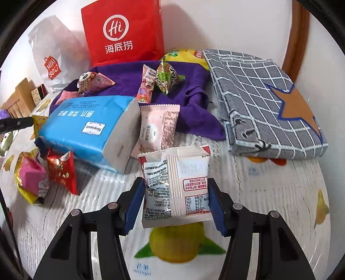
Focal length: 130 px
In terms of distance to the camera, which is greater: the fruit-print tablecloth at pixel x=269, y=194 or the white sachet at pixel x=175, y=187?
fruit-print tablecloth

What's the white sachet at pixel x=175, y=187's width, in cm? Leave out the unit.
5.3

